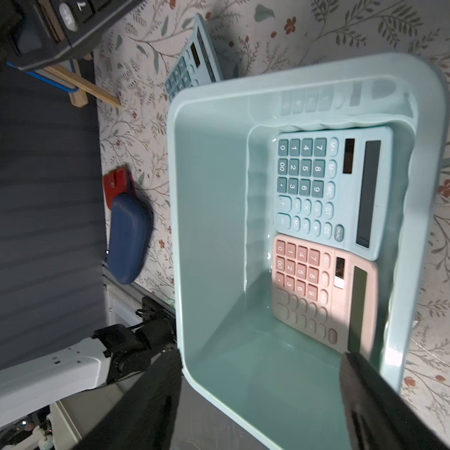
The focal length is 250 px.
the blue calculator at (197, 71) approach-axis distance ahead of gripper - 0.356 m
the blue calculator at (197, 71) lateral offset from the gripper axis - left 0.098 m
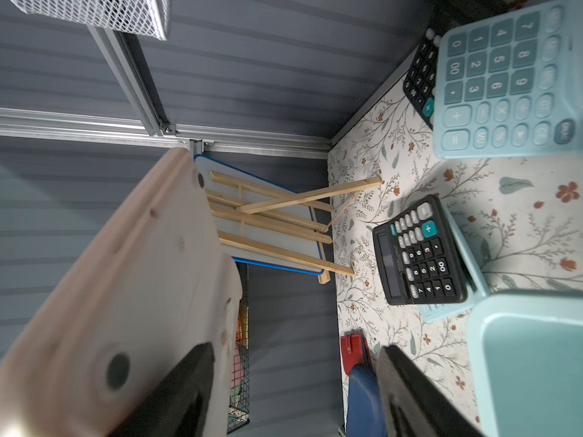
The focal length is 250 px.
the blue calculator at (550, 72) approach-axis distance ahead of gripper - 0.173 m
the black calculator at (420, 267) lateral offset from the gripper axis - right 0.157 m
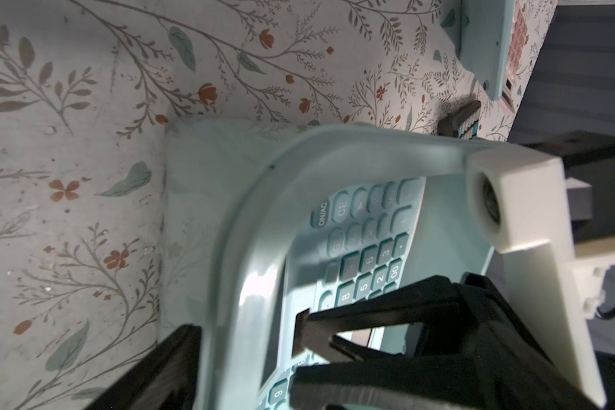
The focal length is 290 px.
the blue calculator at (347, 256) approach-axis distance ahead of gripper - 0.081 m
the blue calculator at (347, 256) lateral offset from the gripper axis - right 0.007 m
